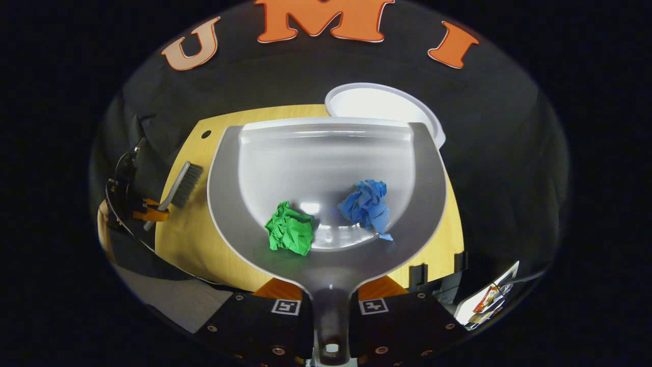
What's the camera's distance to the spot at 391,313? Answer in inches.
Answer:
2.1 inches
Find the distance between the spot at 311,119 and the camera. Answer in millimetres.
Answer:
154 millimetres
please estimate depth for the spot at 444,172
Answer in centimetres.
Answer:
12.1 centimetres
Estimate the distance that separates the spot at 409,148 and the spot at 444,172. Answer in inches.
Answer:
2.3 inches
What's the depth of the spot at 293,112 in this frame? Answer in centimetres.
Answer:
50.2 centimetres
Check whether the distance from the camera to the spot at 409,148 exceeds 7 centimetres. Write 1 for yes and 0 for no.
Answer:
1
